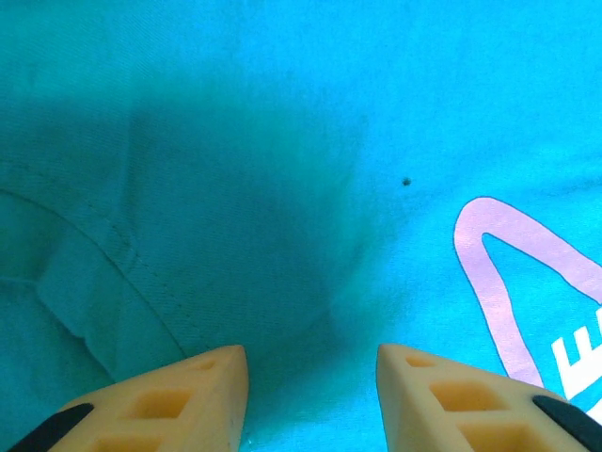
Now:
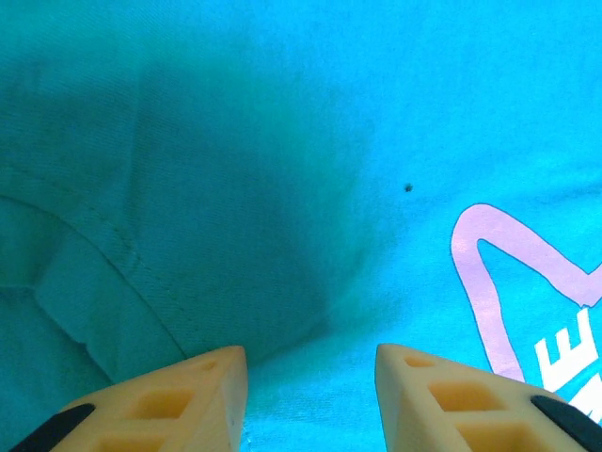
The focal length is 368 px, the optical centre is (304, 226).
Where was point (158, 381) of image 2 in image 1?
on the gripper
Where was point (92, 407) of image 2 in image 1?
on the gripper
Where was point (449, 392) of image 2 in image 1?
on the gripper
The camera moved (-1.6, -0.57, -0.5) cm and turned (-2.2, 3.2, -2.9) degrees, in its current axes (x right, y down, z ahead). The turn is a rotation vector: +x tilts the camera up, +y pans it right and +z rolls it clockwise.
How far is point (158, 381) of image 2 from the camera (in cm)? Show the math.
Match in image 1: it moves with the camera, so can't triangulate
Estimated depth: about 7.2 cm
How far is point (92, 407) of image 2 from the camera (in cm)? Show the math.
Match in image 1: it moves with the camera, so can't triangulate
Estimated depth: about 6.3 cm
